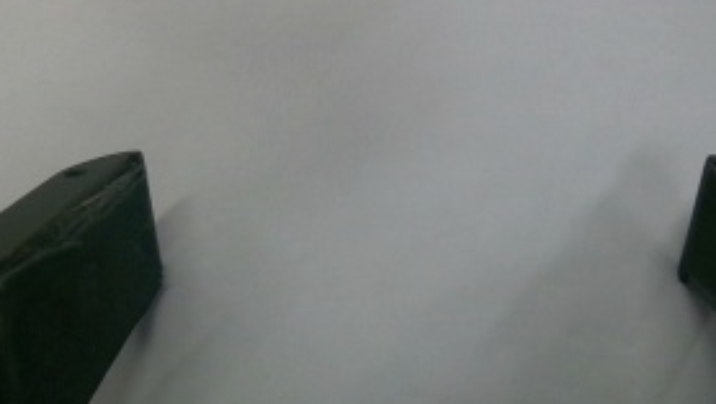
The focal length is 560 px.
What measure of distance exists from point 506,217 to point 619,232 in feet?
0.069

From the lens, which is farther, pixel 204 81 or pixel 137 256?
pixel 204 81

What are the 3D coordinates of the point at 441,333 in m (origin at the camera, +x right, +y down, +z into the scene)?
(0.014, 0.022, 0.095)

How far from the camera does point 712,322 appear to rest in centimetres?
8.8

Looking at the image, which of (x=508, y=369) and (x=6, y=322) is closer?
(x=6, y=322)

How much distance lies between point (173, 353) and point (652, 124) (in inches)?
3.92

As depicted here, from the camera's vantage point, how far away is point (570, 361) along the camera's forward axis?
9.2 centimetres

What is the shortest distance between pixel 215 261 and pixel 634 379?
7.4cm

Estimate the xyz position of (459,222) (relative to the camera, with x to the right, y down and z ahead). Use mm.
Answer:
(19, 4, 102)

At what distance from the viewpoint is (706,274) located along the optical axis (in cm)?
8.1

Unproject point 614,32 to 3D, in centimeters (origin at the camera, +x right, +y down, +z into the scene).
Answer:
(5.6, -3.7, 11.8)

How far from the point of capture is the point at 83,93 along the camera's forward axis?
11.4cm

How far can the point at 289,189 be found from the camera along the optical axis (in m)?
0.105

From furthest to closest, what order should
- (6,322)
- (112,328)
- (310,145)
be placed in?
(310,145)
(112,328)
(6,322)

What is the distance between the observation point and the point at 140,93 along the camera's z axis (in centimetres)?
11.4

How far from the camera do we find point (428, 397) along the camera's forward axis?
9.1cm

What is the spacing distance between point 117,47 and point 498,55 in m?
0.080

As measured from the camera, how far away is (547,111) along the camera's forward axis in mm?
111

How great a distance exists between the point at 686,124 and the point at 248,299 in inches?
3.63

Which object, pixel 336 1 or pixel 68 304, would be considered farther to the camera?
pixel 336 1

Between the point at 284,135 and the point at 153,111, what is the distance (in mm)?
27

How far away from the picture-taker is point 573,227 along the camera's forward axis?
0.101 m

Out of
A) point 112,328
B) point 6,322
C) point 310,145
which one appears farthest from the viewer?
point 310,145
